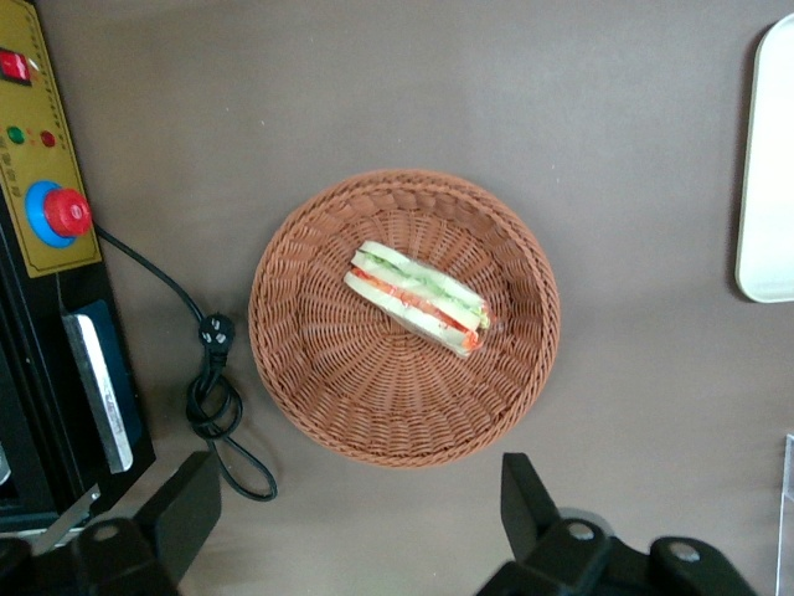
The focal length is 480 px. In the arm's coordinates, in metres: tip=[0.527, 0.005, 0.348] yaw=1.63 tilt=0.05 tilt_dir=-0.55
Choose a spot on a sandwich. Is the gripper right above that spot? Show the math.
Sandwich: at (431, 303)
Spot straight below the gripper: (393, 302)
Offset right in the picture ~ 0.032 m
Offset up in the picture ~ 0.003 m
Picture right, in the arm's axes = (cos(yaw), sin(yaw)) = (cos(1.63), sin(1.63)) = (-0.059, 0.998)
Picture up, in the arm's axes = (-sin(yaw), cos(yaw)) = (-0.998, -0.059)
Move = offset right * picture right + offset up * picture up = 0.032 * (-0.059, 0.998) + 0.003 * (-0.998, -0.059) = (-0.005, 0.032) m
Target = tip + move = (0.527, 0.005) + (-0.005, 0.032) = (0.522, 0.037) m
Distance to move = sqrt((-0.005)**2 + 0.032**2) = 0.032 m
Lined up (within 0.02 m)? 0.032 >= 0.02, so no
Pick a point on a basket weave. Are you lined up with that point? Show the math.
Basket weave: at (379, 394)
Spot straight below the gripper: (393, 302)
Offset right in the picture ~ -0.019 m
Offset up in the picture ~ -0.116 m
Picture right, in the arm's axes = (cos(yaw), sin(yaw)) = (cos(1.63), sin(1.63)) = (-0.059, 0.998)
Picture up, in the arm's axes = (-sin(yaw), cos(yaw)) = (-0.998, -0.059)
Move = offset right * picture right + offset up * picture up = -0.019 * (-0.059, 0.998) + (-0.116) * (-0.998, -0.059) = (0.117, -0.012) m
Target = tip + move = (0.527, 0.005) + (0.117, -0.012) = (0.644, -0.007) m
Distance to move = sqrt(0.117**2 + (-0.012)**2) = 0.118 m
Lined up (within 0.02 m)? 0.118 >= 0.02, so no
